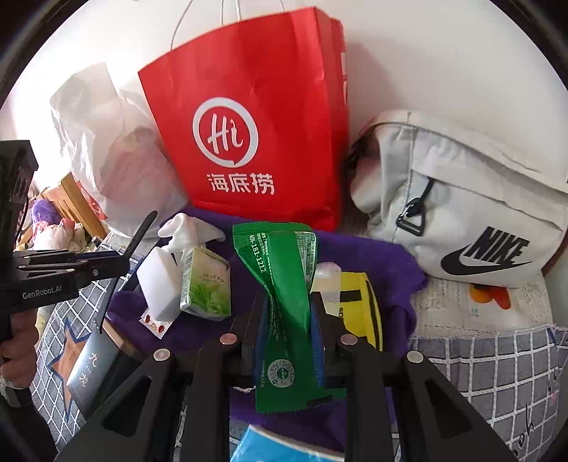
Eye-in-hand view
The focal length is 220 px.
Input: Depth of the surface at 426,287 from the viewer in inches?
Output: 8.8 in
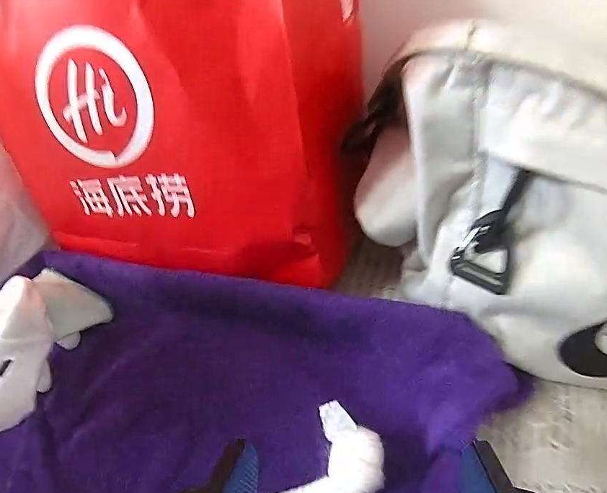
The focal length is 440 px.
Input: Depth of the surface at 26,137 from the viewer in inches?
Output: 9.6 in
